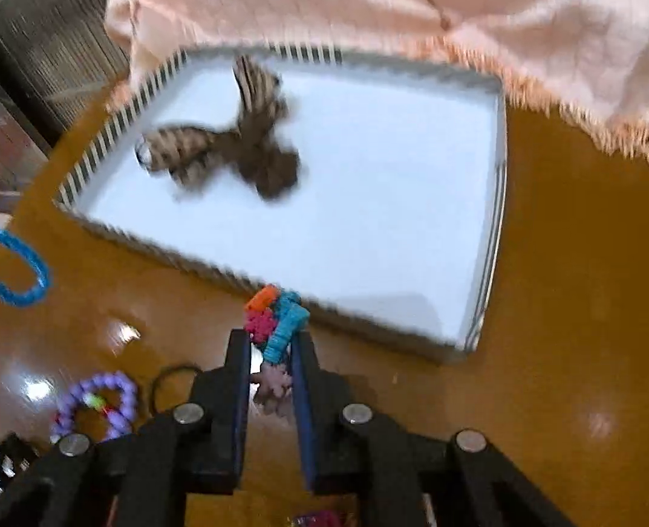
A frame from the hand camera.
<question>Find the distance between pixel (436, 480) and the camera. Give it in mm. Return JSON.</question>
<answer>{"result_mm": 70}</answer>
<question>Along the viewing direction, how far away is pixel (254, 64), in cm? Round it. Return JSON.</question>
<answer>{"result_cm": 29}</answer>
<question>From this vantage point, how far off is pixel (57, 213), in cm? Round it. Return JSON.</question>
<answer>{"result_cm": 30}</answer>
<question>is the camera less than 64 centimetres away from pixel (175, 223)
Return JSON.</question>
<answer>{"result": true}</answer>
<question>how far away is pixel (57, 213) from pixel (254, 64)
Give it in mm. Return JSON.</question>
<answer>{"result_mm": 247}</answer>
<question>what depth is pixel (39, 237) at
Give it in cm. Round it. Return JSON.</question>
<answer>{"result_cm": 29}</answer>
